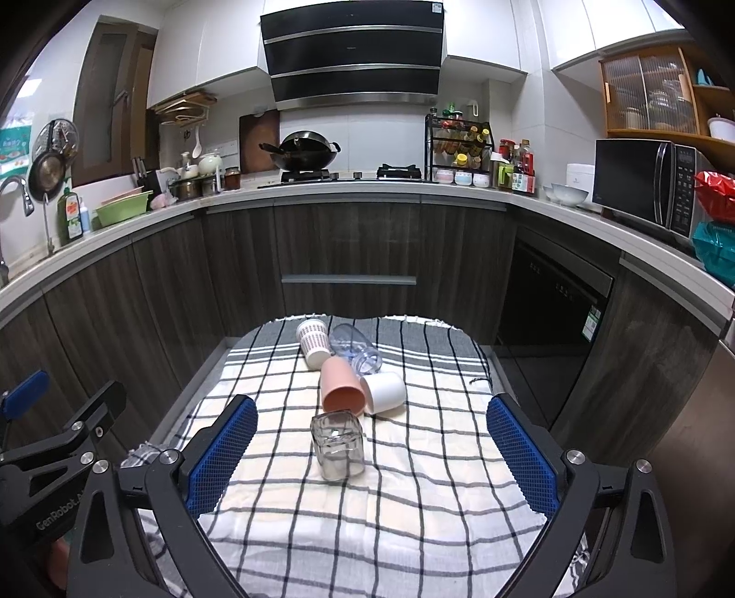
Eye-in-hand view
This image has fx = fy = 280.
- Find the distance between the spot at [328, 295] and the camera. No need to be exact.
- I'd estimate 126cm.
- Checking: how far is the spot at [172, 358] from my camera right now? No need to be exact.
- It's 96cm away.
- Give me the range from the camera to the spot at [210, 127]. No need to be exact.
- Maybe 131cm.
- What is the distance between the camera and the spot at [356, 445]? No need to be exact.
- Around 34cm.
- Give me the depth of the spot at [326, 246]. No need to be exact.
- The depth is 115cm.
